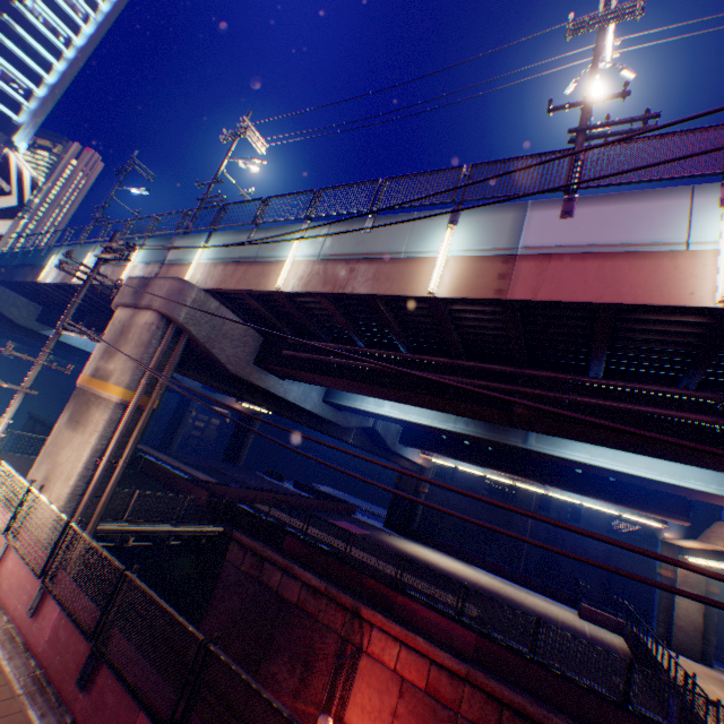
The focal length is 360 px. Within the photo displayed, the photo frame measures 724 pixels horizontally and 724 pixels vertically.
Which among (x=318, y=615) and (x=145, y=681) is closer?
(x=145, y=681)

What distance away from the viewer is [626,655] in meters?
19.7

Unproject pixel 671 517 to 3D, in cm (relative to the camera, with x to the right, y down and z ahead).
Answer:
(1704, 857, 1994)

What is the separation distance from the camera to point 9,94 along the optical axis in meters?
36.2

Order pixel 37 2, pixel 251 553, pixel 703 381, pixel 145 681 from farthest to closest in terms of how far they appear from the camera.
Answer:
1. pixel 37 2
2. pixel 251 553
3. pixel 703 381
4. pixel 145 681

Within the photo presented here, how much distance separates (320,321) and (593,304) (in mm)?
8606

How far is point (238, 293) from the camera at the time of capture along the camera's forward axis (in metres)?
13.7

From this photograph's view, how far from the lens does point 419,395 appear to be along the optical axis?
1170 centimetres

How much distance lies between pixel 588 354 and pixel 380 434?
18.6m

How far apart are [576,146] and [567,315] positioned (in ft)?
14.8

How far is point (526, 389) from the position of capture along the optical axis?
31.8ft

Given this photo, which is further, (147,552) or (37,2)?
(37,2)

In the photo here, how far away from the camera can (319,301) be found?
11.5 meters

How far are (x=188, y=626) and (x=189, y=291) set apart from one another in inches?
411

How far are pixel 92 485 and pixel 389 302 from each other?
10.8 m

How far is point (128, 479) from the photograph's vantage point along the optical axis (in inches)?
843

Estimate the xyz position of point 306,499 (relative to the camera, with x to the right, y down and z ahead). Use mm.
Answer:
(-4969, 12197, 32125)

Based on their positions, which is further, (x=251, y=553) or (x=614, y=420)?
(x=251, y=553)

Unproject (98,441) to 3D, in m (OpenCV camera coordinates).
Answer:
(-8.41, 2.55, 11.57)

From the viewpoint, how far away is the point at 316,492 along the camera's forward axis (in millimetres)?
42406

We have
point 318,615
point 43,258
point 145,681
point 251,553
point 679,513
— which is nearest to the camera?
point 145,681

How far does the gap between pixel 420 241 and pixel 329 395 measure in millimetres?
12090

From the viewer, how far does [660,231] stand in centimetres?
669
